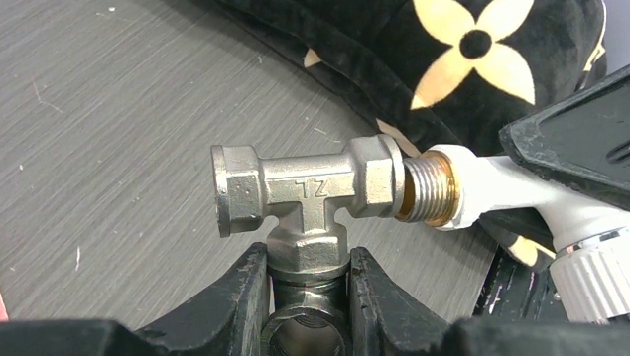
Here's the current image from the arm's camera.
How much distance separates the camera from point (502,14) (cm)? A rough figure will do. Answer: approx. 47 centimetres
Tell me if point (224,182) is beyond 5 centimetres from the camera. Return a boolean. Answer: true
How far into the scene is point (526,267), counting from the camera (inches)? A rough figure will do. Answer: approx. 20 inches
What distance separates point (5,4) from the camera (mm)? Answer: approx. 551 millimetres
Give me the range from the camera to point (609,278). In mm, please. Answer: approx. 126 millimetres
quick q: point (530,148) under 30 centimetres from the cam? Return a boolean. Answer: true
